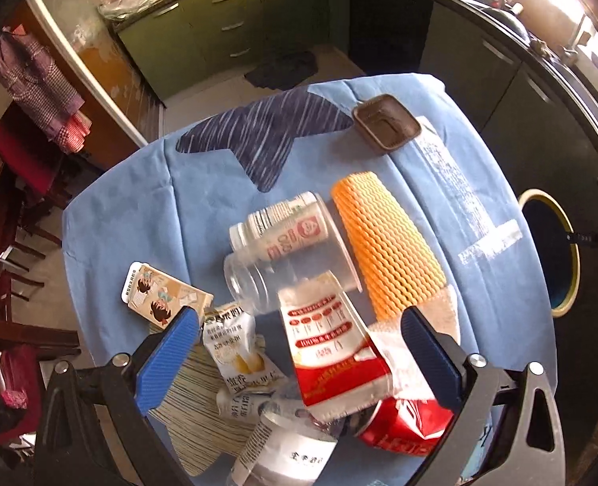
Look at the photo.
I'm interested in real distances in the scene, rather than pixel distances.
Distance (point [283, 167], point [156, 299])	201 millimeters
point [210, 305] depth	229 millimeters
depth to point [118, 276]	251 millimeters
